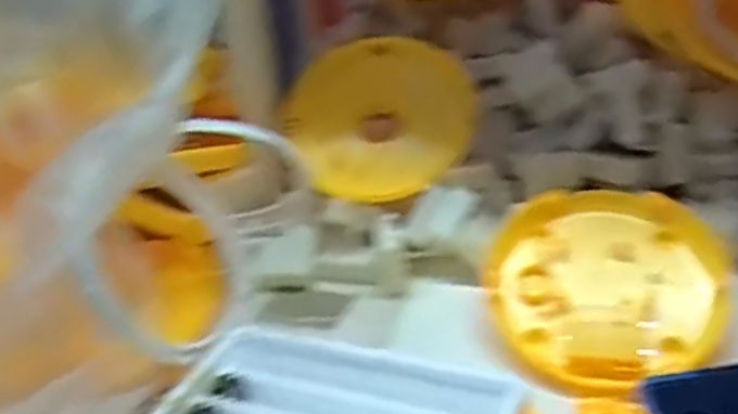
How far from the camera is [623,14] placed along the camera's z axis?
0.763m

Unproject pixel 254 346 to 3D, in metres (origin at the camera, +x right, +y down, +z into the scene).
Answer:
(-0.091, 0.111, 0.620)

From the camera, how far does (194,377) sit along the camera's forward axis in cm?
58.9

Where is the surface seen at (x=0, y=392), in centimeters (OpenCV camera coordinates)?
(-26.6, 13.4, 56.1)

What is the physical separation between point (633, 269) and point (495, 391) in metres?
0.177

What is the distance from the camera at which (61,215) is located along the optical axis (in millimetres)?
559

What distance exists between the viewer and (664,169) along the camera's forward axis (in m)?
0.727

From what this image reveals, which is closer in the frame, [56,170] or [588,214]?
[56,170]

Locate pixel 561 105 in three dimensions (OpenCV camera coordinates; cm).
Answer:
(19.1, -10.1, 77.3)

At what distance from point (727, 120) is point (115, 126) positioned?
0.558 metres

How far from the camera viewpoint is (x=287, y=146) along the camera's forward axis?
26.17 inches

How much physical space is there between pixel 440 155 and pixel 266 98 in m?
0.183

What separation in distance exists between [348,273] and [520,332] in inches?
6.69

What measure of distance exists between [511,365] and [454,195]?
0.541ft

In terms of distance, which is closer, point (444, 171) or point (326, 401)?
point (326, 401)

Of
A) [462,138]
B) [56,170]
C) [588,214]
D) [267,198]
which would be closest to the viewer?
[56,170]

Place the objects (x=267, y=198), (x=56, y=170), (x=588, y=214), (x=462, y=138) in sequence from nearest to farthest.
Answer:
(x=56, y=170) < (x=588, y=214) < (x=462, y=138) < (x=267, y=198)

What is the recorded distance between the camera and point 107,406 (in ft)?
1.816

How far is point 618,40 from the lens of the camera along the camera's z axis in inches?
30.87

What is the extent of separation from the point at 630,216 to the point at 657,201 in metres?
0.028

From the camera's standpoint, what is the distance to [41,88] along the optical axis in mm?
659

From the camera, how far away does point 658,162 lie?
717mm
